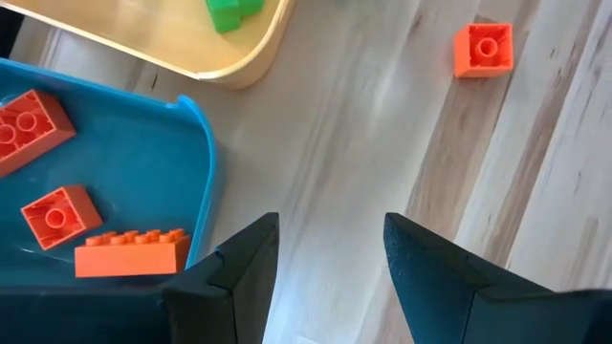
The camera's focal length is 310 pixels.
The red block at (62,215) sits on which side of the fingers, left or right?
The red block at (62,215)? left.
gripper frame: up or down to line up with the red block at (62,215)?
In the gripper frame, the vertical direction toward the red block at (62,215) is down.
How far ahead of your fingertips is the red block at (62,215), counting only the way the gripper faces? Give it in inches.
Roughly 3.7 inches ahead of the tips.
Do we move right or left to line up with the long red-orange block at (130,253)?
Going by the photo, left.
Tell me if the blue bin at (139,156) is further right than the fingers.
No
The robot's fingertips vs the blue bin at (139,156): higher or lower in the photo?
The robot's fingertips are lower in the photo.
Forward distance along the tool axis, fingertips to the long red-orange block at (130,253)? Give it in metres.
I'd say 0.071 metres.
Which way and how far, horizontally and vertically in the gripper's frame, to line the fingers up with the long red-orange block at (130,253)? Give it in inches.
You'd move 4.9 inches to the left and 2.3 inches down.
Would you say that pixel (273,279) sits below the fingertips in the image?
Yes.
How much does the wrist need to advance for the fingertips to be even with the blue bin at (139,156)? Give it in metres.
Estimated 0.123 metres.
